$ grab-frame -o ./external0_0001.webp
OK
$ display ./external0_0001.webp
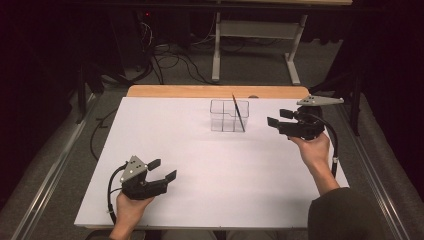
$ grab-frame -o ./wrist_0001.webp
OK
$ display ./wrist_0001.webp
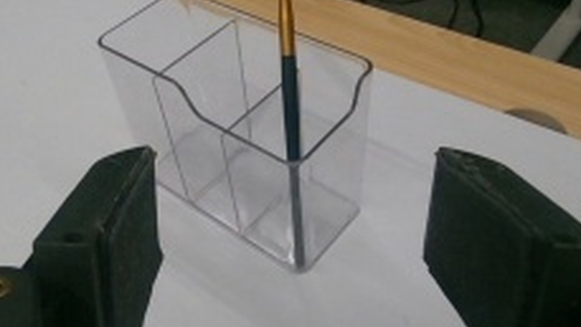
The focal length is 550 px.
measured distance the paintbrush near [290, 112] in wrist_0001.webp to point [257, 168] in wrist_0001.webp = 39 mm
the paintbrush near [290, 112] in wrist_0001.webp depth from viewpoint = 271 mm
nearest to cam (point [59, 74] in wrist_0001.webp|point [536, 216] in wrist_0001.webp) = point [536, 216] in wrist_0001.webp
